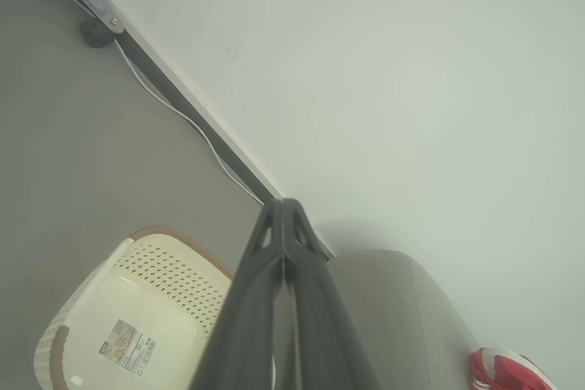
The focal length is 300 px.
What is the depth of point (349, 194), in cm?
83.2
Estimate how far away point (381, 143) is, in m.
0.713
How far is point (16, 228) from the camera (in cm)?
40.9
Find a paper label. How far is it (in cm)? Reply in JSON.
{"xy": [126, 349], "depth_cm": 45.2}
